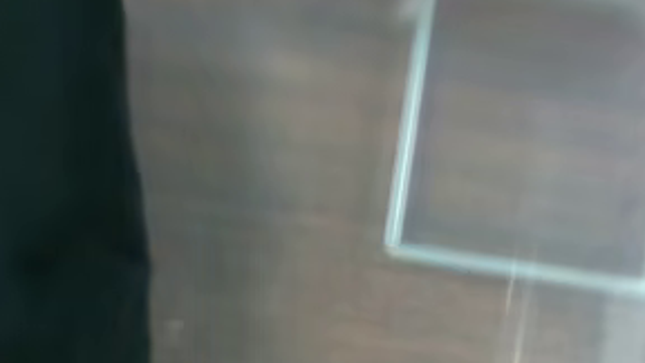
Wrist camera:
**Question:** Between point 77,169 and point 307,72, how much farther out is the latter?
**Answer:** 0.057 metres

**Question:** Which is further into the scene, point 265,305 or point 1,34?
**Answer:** point 265,305

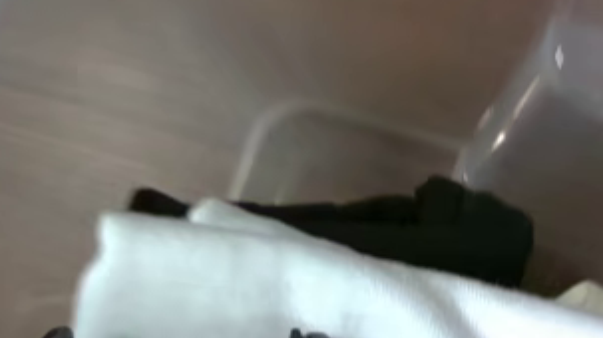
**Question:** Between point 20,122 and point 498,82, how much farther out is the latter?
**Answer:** 0.097 metres

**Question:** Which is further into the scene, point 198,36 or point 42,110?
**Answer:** point 198,36

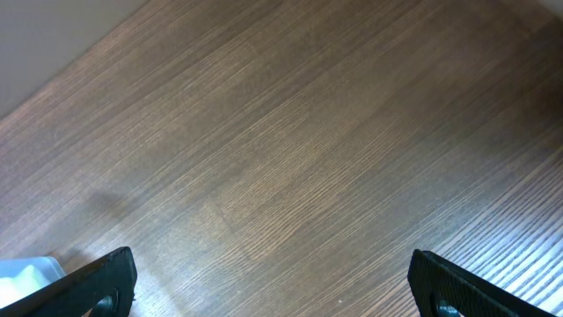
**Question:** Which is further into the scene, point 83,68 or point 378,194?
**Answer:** point 83,68

